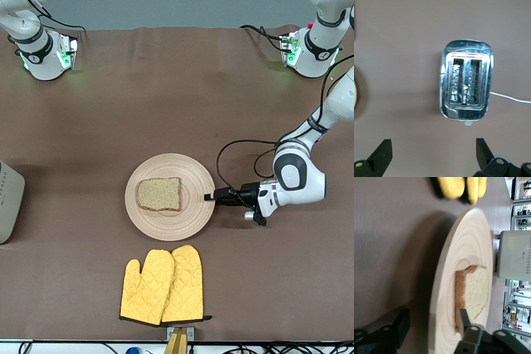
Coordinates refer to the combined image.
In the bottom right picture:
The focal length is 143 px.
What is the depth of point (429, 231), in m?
0.194
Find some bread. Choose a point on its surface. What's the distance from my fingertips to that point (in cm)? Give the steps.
Where the fingertips would meet: pixel (434, 321), depth ≈ 16.4 cm
Bread: pixel (475, 293), depth ≈ 29.3 cm
Ahead = object depth - fingertip depth = 29.3 - 16.4 = 12.9 cm
Right of the fingertips ≈ 7.7 cm
Down from the fingertips ≈ -0.8 cm
Total distance = √(ahead² + right² + down²) = √(12.9² + 7.7² + (-0.8)²) = 15.0 cm
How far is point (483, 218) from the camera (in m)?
0.281
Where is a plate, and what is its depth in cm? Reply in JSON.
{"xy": [449, 287], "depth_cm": 23.3}
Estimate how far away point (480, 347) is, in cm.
9.9
